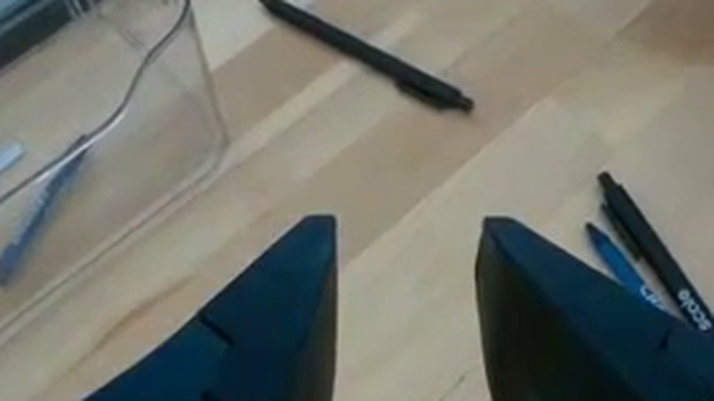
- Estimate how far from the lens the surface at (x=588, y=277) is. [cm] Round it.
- 9 centimeters
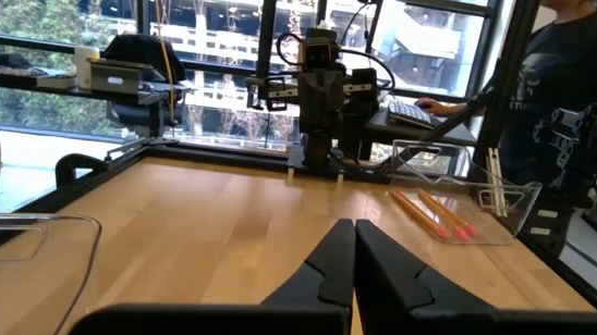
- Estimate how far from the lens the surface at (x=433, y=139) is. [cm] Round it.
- 76 centimeters
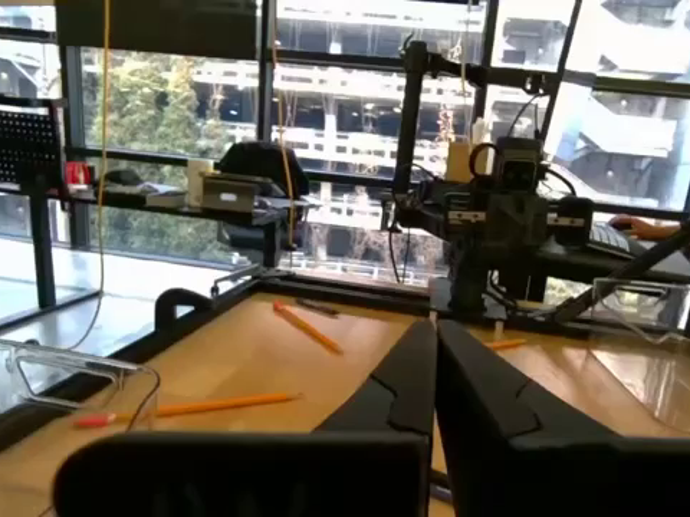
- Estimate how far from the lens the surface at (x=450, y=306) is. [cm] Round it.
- 76 centimeters
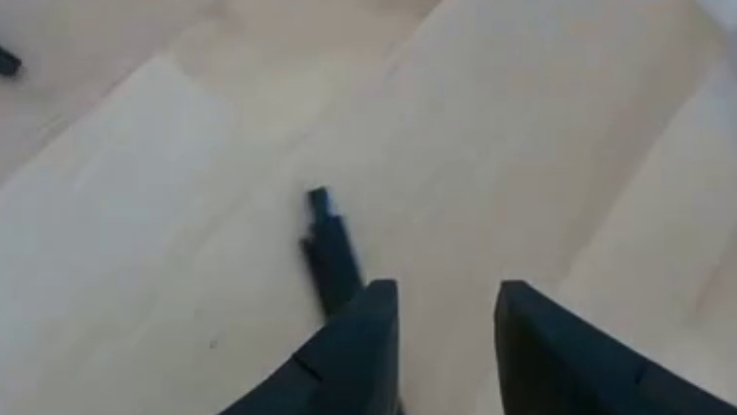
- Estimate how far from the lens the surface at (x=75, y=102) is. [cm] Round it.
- 18 centimeters
